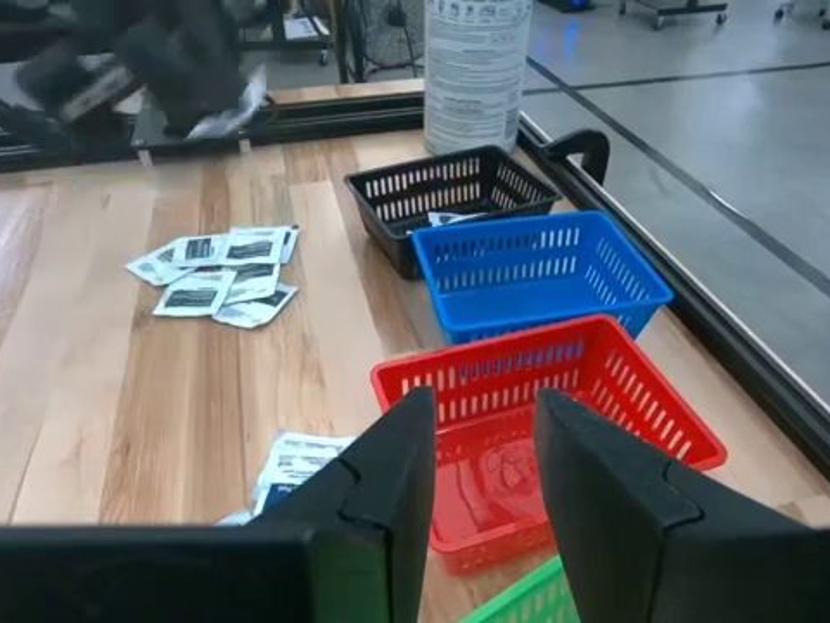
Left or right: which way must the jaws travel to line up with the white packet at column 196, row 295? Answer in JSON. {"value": "left"}
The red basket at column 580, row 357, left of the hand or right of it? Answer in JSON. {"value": "right"}
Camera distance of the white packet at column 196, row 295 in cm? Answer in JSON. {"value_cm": 43.8}
